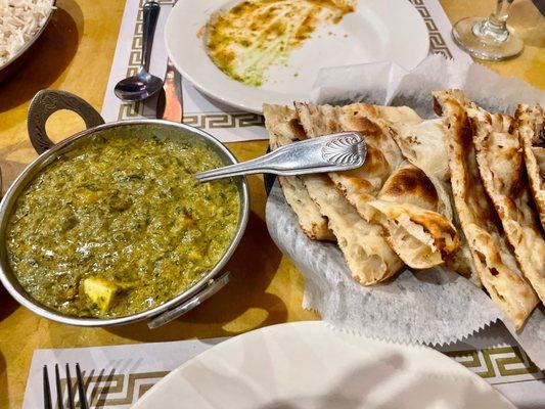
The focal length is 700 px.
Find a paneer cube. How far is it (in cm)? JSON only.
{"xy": [100, 291], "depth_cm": 40.3}
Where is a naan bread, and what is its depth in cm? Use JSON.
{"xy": [483, 216], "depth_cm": 42.5}
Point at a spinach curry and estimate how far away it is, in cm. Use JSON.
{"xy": [121, 224], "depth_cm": 44.0}
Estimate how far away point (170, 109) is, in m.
0.579
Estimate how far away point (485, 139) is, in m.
0.442
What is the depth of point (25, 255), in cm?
42.4
